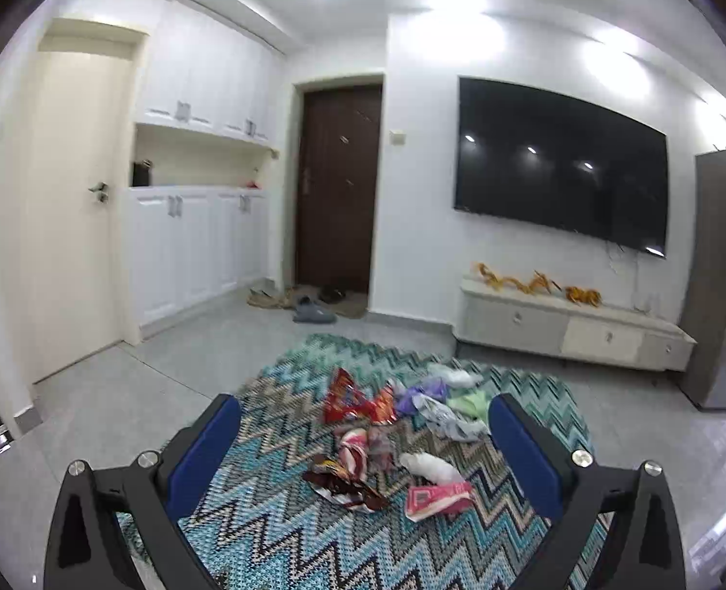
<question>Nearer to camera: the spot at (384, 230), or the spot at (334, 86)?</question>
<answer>Between the spot at (384, 230) and the spot at (334, 86), the one more in the foreground is the spot at (384, 230).</answer>
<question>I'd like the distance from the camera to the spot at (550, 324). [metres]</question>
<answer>By my estimate, the spot at (550, 324) is 1.40 m from the camera.</answer>
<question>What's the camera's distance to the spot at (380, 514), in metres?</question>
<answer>Seen from the camera, the spot at (380, 514) lies at a depth of 0.26 m.</answer>
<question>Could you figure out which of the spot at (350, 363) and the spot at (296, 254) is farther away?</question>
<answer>In this photo, of the spot at (350, 363) and the spot at (296, 254), the more distant one is the spot at (296, 254).</answer>
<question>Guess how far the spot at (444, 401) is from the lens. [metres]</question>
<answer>The spot at (444, 401) lies at roughly 0.43 m from the camera.</answer>
